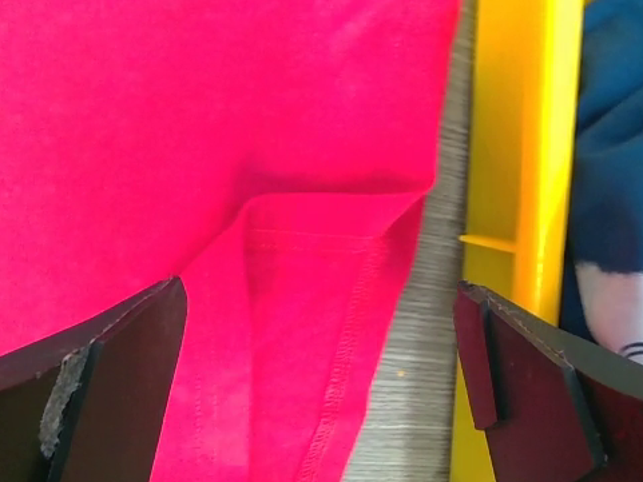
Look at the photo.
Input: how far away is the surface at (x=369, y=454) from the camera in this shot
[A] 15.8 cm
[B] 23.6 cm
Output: B
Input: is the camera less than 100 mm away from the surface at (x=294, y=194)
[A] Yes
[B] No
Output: B
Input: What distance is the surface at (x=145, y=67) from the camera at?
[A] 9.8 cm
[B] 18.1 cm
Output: B
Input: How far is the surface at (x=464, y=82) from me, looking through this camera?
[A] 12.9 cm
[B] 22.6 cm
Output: B
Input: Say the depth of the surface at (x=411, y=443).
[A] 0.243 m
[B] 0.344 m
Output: A
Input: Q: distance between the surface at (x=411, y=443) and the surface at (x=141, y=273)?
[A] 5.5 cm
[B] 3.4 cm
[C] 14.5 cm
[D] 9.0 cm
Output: C
